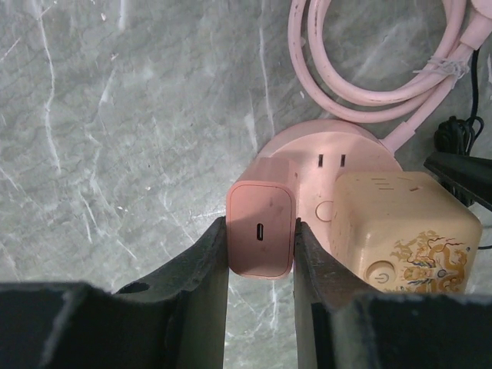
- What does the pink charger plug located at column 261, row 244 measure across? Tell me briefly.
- The pink charger plug located at column 261, row 244: about 1.0 inches.
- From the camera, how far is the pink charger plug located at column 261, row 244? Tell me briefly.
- 5.2 inches or so.
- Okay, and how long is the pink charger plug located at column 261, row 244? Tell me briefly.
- Around 2.1 inches, longest side.
